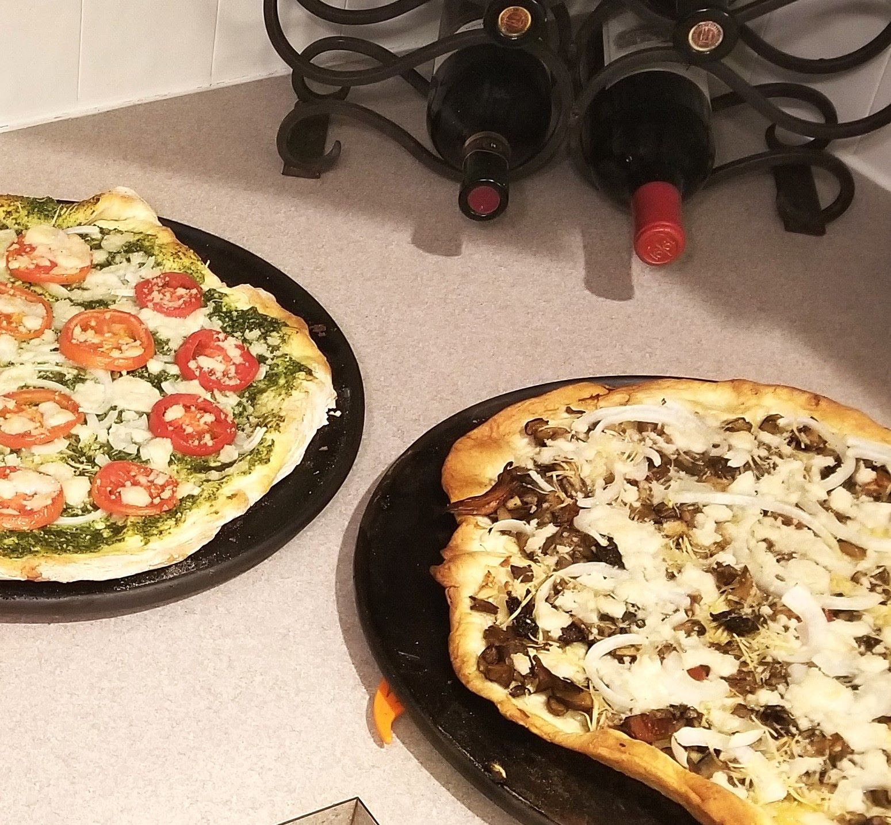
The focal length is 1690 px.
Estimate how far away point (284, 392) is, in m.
0.927
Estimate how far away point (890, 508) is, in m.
0.910
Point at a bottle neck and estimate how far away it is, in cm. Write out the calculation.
Pixel: (485, 176)
Opposite edges: (480, 220), (489, 132)
Size in the image = sqrt((489 - 480)^2 + (220 - 132)^2) = 88 px
Physical size: about 5.5 cm
Depth = focal length * physical size / size in the image = 1690 * 5.5 / 88 = 105.6 cm
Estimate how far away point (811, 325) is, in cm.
114.5
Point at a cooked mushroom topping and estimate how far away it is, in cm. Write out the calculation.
Pixel: (660, 724)
Opposite edges: (621, 729), (701, 714)
Size in the image = sqrt((701 - 621)^2 + (729 - 714)^2) = 81 px
Physical size: about 3.9 cm
Depth = focal length * physical size / size in the image = 1690 * 3.9 / 81 = 81.4 cm
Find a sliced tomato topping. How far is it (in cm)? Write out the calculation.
Pixel: (106, 340)
Opposite edges: (59, 335), (154, 345)
Size in the image = sqrt((154 - 59)^2 + (345 - 335)^2) = 96 px
Physical size: about 5.3 cm
Depth = focal length * physical size / size in the image = 1690 * 5.3 / 96 = 93.3 cm
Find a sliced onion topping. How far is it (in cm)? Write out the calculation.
Pixel: (761, 506)
Opposite edges: (670, 494), (834, 536)
Size in the image = sqrt((834 - 670)^2 + (536 - 494)^2) = 169 px
Physical size: about 9.1 cm
Depth = focal length * physical size / size in the image = 1690 * 9.1 / 169 = 91.0 cm
